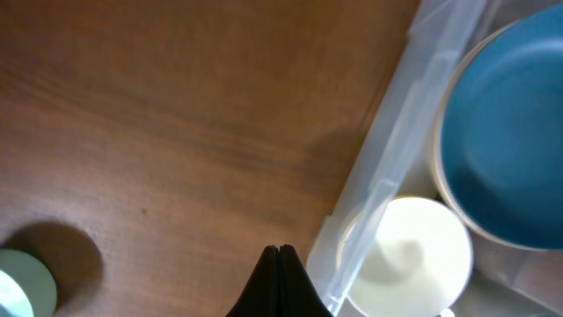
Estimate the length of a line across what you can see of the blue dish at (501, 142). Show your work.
Real size: about 17.4 cm
Opposite edges: (501, 33), (501, 239)
Size in pixels = 239 - 33 = 206 px
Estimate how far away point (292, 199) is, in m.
0.306
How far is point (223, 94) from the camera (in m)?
0.290
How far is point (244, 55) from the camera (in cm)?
28.6
